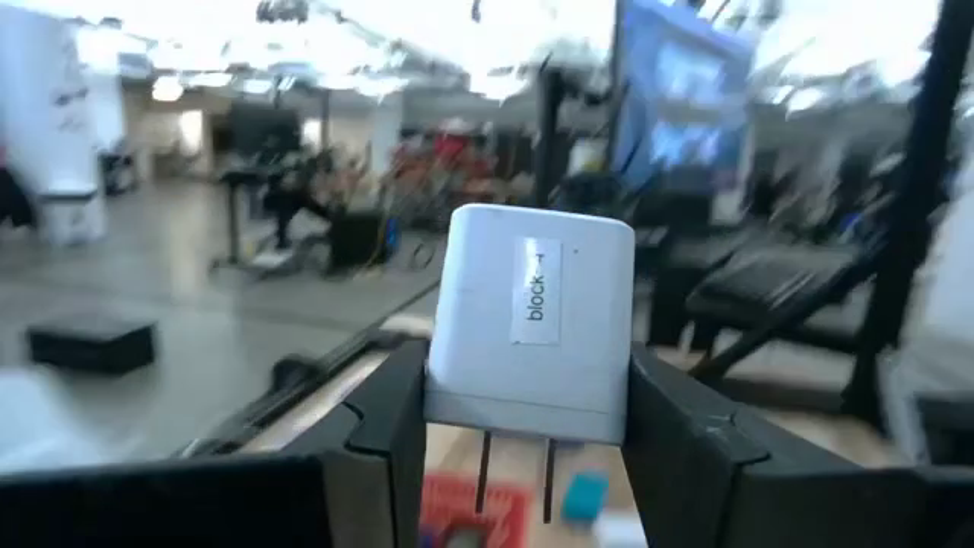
### How wide is the small white plug-in charger block, so I know how far to open the claw?
A grasp on the small white plug-in charger block requires a jaw opening of about 3.7cm.

### Estimate how far from the lens the small white plug-in charger block is.
As far as I can tell, the small white plug-in charger block is 9.1cm from the camera.

